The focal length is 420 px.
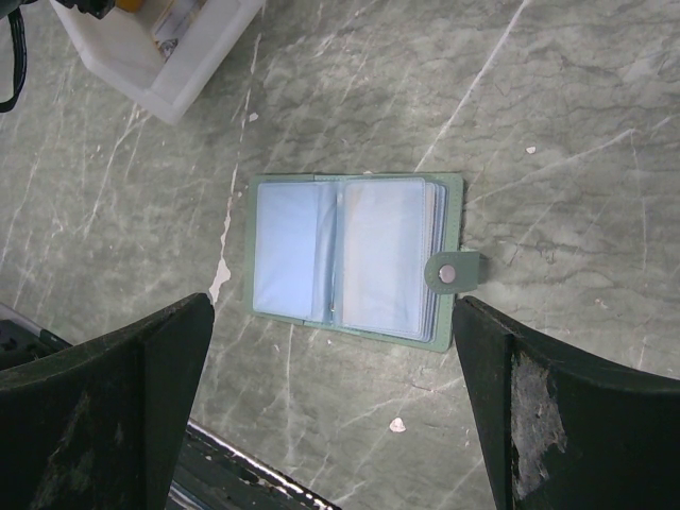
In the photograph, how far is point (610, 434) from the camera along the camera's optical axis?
0.060m

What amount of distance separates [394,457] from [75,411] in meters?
0.227

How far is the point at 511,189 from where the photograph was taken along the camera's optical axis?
23.0cm

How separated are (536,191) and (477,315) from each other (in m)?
0.132

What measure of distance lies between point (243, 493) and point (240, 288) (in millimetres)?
160

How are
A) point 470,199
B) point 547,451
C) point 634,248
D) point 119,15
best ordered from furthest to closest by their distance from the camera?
point 119,15 → point 470,199 → point 634,248 → point 547,451

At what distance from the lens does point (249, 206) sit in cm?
31.9

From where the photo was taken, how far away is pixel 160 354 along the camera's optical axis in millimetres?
109

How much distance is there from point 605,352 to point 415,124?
16.3 centimetres

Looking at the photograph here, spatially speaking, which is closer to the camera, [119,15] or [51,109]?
[119,15]

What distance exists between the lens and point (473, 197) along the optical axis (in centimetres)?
24.0

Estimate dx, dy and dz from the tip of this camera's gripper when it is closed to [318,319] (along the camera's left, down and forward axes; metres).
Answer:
(0.017, 0.028, 0.129)

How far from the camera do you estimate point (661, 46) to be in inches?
7.76

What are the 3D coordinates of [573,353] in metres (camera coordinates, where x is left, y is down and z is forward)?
(-0.048, 0.021, 0.088)

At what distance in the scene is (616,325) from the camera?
8.08 inches

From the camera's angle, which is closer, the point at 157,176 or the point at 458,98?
the point at 458,98

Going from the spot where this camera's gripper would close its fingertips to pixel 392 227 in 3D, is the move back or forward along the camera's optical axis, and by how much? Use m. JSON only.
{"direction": "forward", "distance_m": 0.102}

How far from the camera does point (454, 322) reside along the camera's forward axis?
0.147 meters

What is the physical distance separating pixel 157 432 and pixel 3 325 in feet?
1.768

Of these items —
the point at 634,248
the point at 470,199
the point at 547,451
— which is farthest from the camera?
the point at 470,199

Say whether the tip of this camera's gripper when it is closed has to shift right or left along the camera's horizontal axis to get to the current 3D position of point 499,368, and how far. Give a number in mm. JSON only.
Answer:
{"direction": "right", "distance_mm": 41}

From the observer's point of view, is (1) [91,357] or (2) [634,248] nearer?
(1) [91,357]

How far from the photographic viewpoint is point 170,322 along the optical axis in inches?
4.62

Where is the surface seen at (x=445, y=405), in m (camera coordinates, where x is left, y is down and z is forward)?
(-0.058, 0.091, 0.247)

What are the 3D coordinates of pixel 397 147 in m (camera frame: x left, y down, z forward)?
(-0.031, -0.066, 0.263)

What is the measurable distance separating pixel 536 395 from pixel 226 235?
11.27 inches

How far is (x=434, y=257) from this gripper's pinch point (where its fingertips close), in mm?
92
